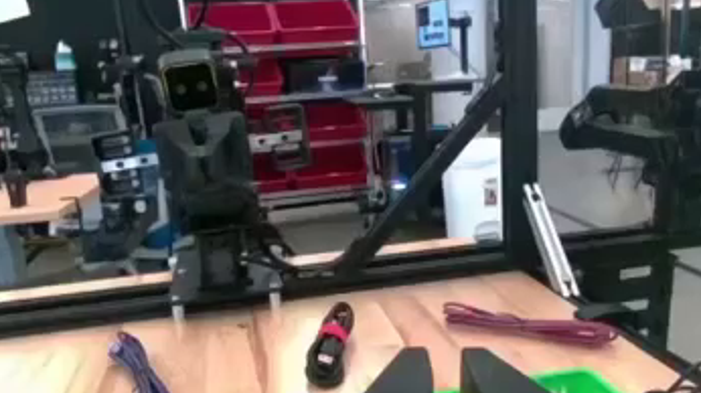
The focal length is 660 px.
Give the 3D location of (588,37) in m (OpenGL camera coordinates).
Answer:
(1.603, 1.062, -4.447)

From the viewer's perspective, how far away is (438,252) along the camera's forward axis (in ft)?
2.811

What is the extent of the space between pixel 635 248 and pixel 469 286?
24.6cm

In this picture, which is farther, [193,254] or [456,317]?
[193,254]

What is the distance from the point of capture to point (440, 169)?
0.790 m

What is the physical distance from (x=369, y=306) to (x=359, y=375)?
6.78 inches

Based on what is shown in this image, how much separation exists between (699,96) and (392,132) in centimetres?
348.7

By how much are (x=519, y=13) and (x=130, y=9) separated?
3.955m

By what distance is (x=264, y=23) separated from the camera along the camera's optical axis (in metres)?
4.357

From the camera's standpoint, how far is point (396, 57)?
4.599 meters

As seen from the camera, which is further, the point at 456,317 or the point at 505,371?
the point at 456,317

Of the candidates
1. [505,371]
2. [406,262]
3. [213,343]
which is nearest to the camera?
[505,371]

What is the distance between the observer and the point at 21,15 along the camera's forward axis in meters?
4.169

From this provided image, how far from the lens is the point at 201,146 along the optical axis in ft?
1.861

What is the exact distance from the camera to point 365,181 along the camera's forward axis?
4462 millimetres

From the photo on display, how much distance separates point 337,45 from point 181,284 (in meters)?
3.778

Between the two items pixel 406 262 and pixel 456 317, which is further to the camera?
pixel 406 262

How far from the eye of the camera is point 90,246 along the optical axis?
2604 mm

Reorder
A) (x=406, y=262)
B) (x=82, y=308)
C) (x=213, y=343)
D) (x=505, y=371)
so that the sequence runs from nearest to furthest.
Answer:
(x=505, y=371), (x=213, y=343), (x=82, y=308), (x=406, y=262)

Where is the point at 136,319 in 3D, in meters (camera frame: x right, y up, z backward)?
(-0.243, -0.141, -0.752)

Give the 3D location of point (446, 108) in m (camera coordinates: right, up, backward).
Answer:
(0.603, 0.539, -4.132)

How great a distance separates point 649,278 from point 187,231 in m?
0.600

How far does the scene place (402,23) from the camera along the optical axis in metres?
4.602
